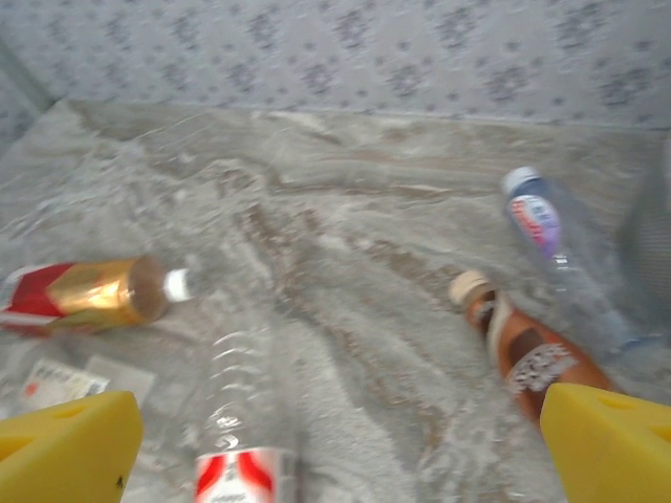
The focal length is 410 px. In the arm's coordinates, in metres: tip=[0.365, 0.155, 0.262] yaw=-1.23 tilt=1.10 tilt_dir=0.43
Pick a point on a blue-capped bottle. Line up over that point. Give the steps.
Blue-capped bottle: pixel (540, 225)
Spot straight below the gripper: below the picture
Offset right in the picture: about 0.135 m
Offset up in the picture: about 0.188 m
Picture right, in the arm's axes = (cos(yaw), sin(yaw)) = (cos(-1.23), sin(-1.23)) = (0.334, -0.942)
Picture up, in the arm's axes = (-sin(yaw), cos(yaw)) = (0.942, 0.334)
Move = offset right * picture right + offset up * picture up = 0.135 * (0.334, -0.942) + 0.188 * (0.942, 0.334) = (0.222, -0.064) m
New position = tip + move = (0.365, 0.155) + (0.222, -0.064) = (0.587, 0.091) m
Distance to move = sqrt(0.222^2 + (-0.064)^2) = 0.231 m
Lined up already (within 0.02 m)? 0.231 >= 0.02, so no
